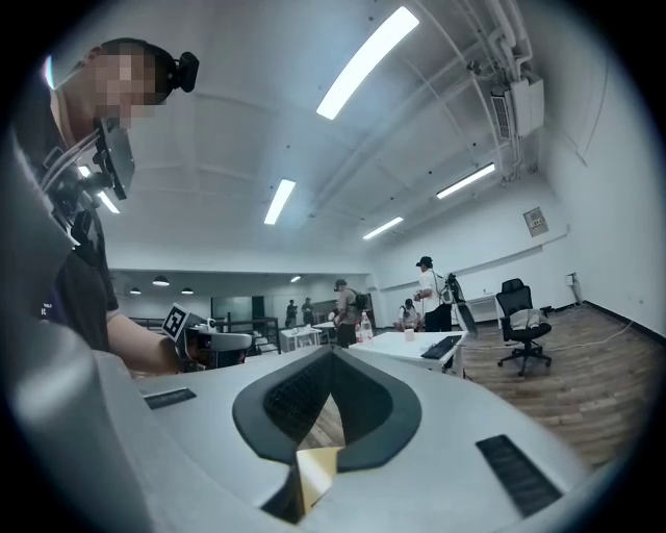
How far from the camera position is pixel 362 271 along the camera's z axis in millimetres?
5957

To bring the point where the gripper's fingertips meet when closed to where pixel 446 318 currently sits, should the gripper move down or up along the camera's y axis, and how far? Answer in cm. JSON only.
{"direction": "down", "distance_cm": 67.1}

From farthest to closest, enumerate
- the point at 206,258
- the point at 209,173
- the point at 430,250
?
the point at 430,250 → the point at 206,258 → the point at 209,173

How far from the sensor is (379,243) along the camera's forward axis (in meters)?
6.05

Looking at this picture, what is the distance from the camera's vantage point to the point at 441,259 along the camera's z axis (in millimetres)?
4096

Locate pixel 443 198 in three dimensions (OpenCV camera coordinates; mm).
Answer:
(3005, -1807, 3517)

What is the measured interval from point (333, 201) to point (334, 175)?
2.728 feet

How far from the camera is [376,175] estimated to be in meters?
3.07

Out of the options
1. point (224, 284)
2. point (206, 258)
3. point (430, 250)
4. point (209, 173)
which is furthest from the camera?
point (224, 284)

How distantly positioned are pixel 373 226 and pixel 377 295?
2.72 m

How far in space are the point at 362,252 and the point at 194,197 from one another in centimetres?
574.2

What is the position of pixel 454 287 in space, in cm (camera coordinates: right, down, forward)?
(164.1, 29.5, 179.3)

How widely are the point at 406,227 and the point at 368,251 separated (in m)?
1.84

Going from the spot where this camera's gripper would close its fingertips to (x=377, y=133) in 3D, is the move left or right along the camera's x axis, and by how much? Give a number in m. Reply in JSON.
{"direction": "right", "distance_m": 0.743}

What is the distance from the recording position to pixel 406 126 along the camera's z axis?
5.858ft

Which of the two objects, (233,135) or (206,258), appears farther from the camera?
(206,258)

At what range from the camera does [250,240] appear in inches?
160.16

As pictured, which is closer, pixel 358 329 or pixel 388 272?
pixel 358 329

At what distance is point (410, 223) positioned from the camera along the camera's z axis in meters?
4.68

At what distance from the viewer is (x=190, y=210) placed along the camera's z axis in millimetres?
3283

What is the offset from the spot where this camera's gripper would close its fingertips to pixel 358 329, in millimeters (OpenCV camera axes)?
(282, 595, 1423)

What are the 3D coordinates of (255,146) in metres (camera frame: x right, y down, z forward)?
(-1.354, -2.135, 2.264)

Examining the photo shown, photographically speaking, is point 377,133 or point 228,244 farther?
point 228,244

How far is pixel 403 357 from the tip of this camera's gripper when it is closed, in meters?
1.19

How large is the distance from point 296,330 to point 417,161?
13.875 ft

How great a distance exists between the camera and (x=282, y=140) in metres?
2.24

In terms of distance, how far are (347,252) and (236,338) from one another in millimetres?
5582
